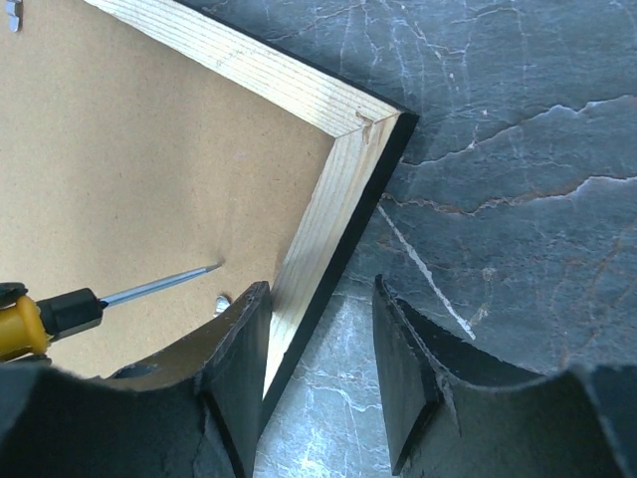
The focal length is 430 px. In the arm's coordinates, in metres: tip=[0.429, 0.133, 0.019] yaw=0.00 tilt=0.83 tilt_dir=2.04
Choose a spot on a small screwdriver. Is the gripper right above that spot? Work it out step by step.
Small screwdriver: at (16, 331)
Spot straight below the gripper: (321, 288)
Error right in the image ~ -0.063 m
Error up in the image ~ -0.003 m
Image right, in the arm's axes = (cos(yaw), sin(yaw)) = (cos(0.00), sin(0.00)) = (1.000, 0.000)
Image up, in the arm's axes = (-sin(yaw), cos(yaw)) = (0.000, 1.000)
Move = error right * image right + error up * image up = -0.063 * (1.000, 0.000) + (-0.003) * (0.000, 1.000) = (-0.063, -0.003) m
Goal = tip + move = (0.429, 0.133) + (-0.063, -0.003) = (0.366, 0.130) m
Length of the move = sqrt((-0.063)**2 + (-0.003)**2) = 0.063 m
Lined up (within 0.02 m)? 0.063 >= 0.02, so no
